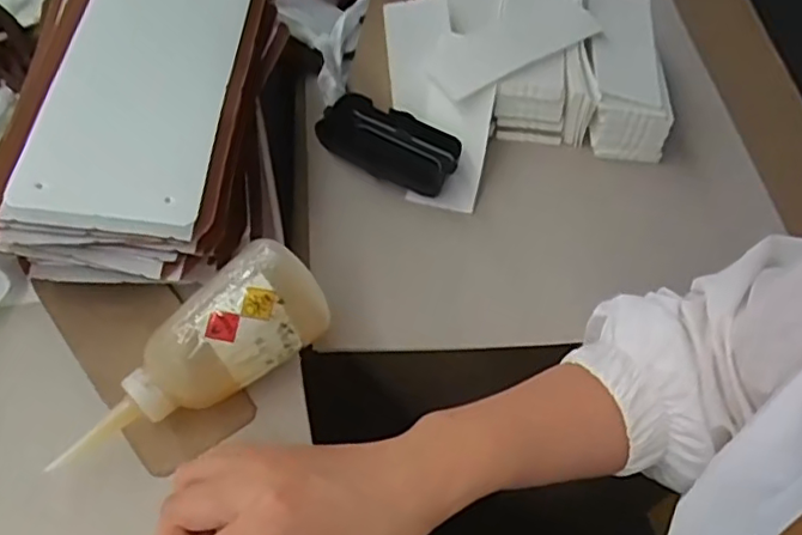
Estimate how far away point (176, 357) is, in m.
0.360
